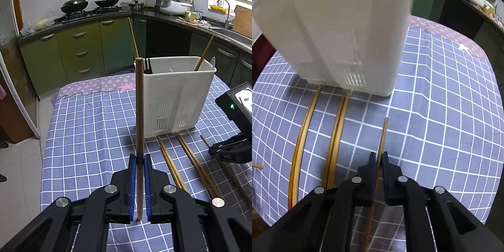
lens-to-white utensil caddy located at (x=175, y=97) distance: 263 millimetres
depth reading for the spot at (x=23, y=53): 1203 millimetres
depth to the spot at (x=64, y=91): 497 millimetres
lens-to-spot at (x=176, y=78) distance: 230 millimetres
